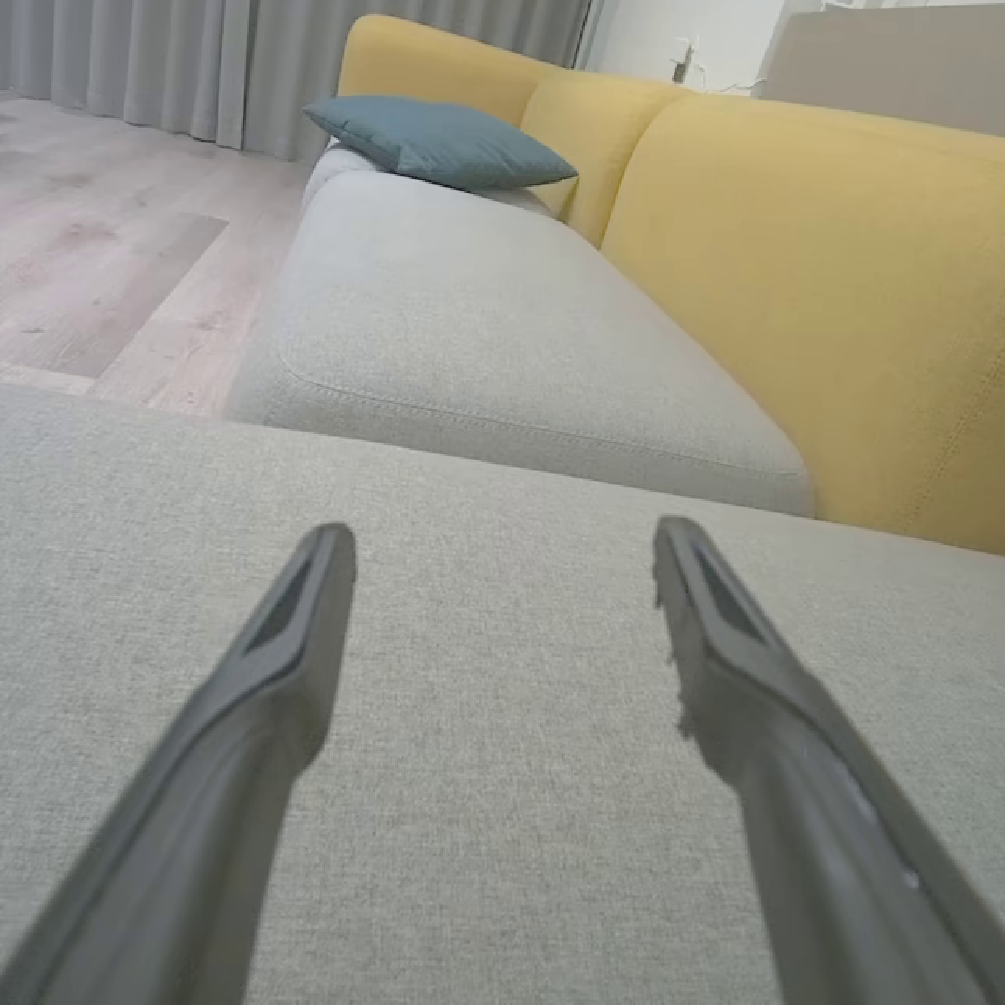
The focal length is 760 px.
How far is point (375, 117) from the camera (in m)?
1.661
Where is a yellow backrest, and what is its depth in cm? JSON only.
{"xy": [979, 302], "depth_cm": 65.6}
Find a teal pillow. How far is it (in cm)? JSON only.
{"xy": [441, 143], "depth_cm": 161.0}
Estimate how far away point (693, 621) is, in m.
0.085
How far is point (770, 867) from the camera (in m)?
0.070
